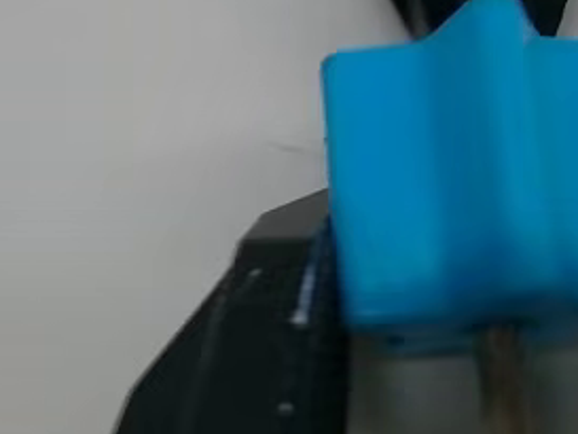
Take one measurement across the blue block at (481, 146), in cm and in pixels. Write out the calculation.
Real size ≈ 2.9 cm
Endpoints: (461, 12), (508, 315)
Size in the image = √((508 − 461)² + (315 − 12)²) = 307 px
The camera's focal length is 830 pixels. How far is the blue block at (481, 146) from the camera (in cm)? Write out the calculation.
Depth = focal length × real size ÷ size in the image = 830 × 2.9 ÷ 307 = 7.8 cm
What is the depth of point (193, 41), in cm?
11.4
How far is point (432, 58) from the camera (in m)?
0.08
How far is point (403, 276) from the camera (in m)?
0.08
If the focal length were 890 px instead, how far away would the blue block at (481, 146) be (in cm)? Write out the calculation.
Depth = focal length × real size ÷ size in the image = 890 × 2.9 ÷ 307 = 8.4 cm
